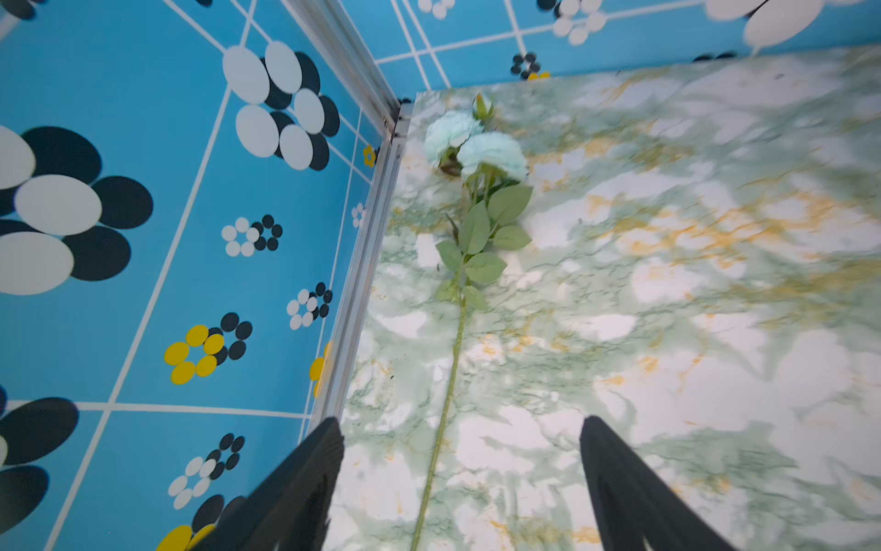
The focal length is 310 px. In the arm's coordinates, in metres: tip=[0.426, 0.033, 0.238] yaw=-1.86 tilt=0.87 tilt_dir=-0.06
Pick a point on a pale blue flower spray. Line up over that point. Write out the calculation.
Pale blue flower spray: at (493, 153)
Going straight down, the gripper lands at: (515, 400)
Error right in the image ≈ 0.001 m
Error up in the image ≈ 0.215 m
Image right, in the arm's axes = (cos(yaw), sin(yaw)) = (cos(-1.86), sin(-1.86)) = (-0.285, -0.958)
Image up, in the arm's axes = (-sin(yaw), cos(yaw)) = (0.958, -0.285)
Move = error right × image right + error up × image up = 0.001 × (-0.285, -0.958) + 0.215 × (0.958, -0.285) = (0.206, -0.062) m
New position = tip + move = (0.426, 0.033) + (0.206, -0.062) = (0.632, -0.029) m
Distance to move = √(0.206² + (-0.062)²) = 0.215 m
Already lined up (within 0.02 m)? 0.215 ≥ 0.02, so no
